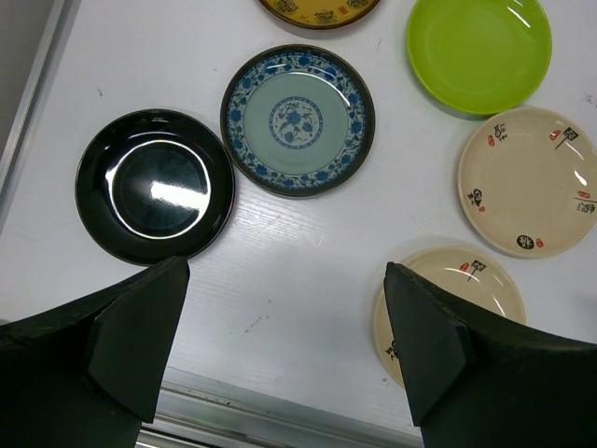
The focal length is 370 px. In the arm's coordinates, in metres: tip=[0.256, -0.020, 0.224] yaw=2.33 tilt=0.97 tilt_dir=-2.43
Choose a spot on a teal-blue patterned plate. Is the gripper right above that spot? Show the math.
Teal-blue patterned plate: pixel (297, 117)
Going straight down, the gripper lands at: (277, 262)
Gap right in the picture ≈ 0.017 m
Gap up in the picture ≈ 0.146 m
Picture right, in the arm's axes = (cos(yaw), sin(yaw)) = (cos(2.33), sin(2.33)) = (-0.688, 0.725)
Picture up, in the arm's axes = (-sin(yaw), cos(yaw)) = (-0.725, -0.688)
Move = gap right × picture right + gap up × picture up = 0.017 × (-0.688, 0.725) + 0.146 × (-0.725, -0.688) = (-0.118, -0.088) m
New position = tip + move = (0.256, -0.020) + (-0.118, -0.088) = (0.138, -0.108) m
Length of the move = √((-0.118)² + (-0.088)²) = 0.147 m
Lined up (within 0.02 m)? 0.147 ≥ 0.02, so no
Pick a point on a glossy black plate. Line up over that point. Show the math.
Glossy black plate: pixel (154, 193)
Going straight down, the gripper lands at: (277, 262)
Gap right in the picture ≈ -0.121 m
Gap up in the picture ≈ 0.066 m
Picture right, in the arm's axes = (cos(yaw), sin(yaw)) = (cos(2.33), sin(2.33)) = (-0.688, 0.725)
Picture up, in the arm's axes = (-sin(yaw), cos(yaw)) = (-0.725, -0.688)
Move = gap right × picture right + gap up × picture up = -0.121 × (-0.688, 0.725) + 0.066 × (-0.725, -0.688) = (0.035, -0.133) m
New position = tip + move = (0.256, -0.020) + (0.035, -0.133) = (0.291, -0.153) m
Length of the move = √(0.035² + (-0.133)²) = 0.138 m
Lined up to begin with (within 0.02 m)? 0.138 ≥ 0.02, so no
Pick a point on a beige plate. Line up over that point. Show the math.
Beige plate: pixel (527, 170)
Going straight down, the gripper lands at: (277, 262)
Gap right in the picture ≈ 0.258 m
Gap up in the picture ≈ 0.097 m
Picture right, in the arm's axes = (cos(yaw), sin(yaw)) = (cos(2.33), sin(2.33)) = (-0.688, 0.725)
Picture up, in the arm's axes = (-sin(yaw), cos(yaw)) = (-0.725, -0.688)
Move = gap right × picture right + gap up × picture up = 0.258 × (-0.688, 0.725) + 0.097 × (-0.725, -0.688) = (-0.248, 0.120) m
New position = tip + move = (0.256, -0.020) + (-0.248, 0.120) = (0.008, 0.100) m
Length of the move = √((-0.248)² + 0.120²) = 0.276 m
Lined up to begin with (within 0.02 m)? 0.276 ≥ 0.02, so no
